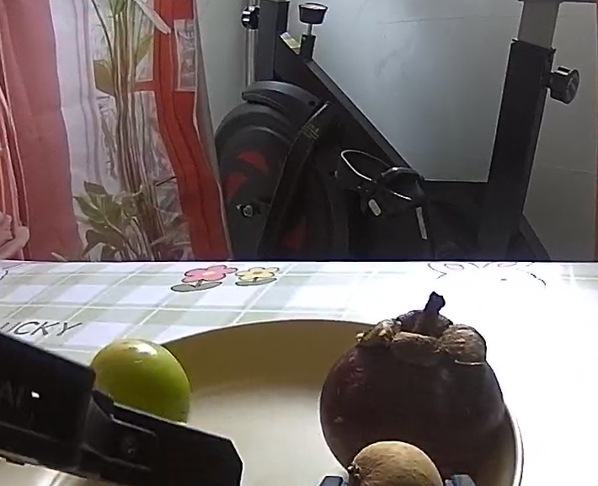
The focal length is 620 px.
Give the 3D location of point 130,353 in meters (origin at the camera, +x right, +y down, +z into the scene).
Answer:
(-0.067, 0.042, 0.240)

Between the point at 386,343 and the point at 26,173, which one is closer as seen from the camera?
the point at 386,343

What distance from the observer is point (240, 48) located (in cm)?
157.3

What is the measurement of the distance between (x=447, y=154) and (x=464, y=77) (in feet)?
0.576

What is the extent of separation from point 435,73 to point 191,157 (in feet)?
1.778

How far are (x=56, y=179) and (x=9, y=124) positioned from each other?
0.129 meters

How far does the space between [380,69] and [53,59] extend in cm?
76.5

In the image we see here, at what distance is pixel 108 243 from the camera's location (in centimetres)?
104.6

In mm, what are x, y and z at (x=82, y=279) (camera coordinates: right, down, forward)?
(-179, 25, 500)

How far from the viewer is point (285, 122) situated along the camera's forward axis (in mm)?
1247

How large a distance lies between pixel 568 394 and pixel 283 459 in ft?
0.411

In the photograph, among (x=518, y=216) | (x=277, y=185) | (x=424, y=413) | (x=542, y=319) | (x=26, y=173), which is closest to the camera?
(x=424, y=413)

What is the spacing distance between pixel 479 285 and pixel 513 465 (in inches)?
8.25

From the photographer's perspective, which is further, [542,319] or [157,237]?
[157,237]

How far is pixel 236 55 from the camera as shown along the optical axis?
61.46 inches

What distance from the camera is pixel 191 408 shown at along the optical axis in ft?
0.892

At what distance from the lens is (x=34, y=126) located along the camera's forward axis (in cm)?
87.6

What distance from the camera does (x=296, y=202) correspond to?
1.286 m

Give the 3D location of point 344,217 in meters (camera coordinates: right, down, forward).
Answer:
(0.086, -0.049, 1.220)

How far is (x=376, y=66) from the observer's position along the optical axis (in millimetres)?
1413

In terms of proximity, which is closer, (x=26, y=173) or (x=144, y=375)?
(x=144, y=375)

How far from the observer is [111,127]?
3.437 ft

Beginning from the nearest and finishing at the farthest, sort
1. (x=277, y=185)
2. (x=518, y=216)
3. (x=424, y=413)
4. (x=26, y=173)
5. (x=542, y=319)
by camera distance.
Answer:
(x=424, y=413) < (x=542, y=319) < (x=26, y=173) < (x=518, y=216) < (x=277, y=185)
